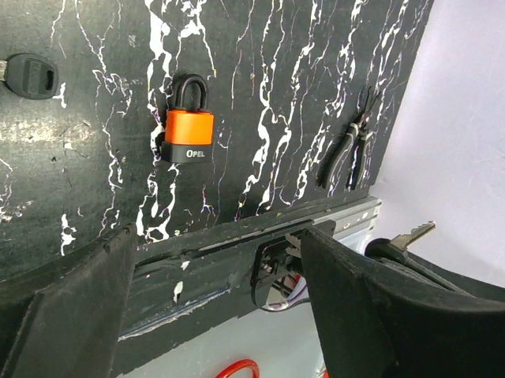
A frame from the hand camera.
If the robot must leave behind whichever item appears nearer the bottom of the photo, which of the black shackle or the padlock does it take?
the black shackle
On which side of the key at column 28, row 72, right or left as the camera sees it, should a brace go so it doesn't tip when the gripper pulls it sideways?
right
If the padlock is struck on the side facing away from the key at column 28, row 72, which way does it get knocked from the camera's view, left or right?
left
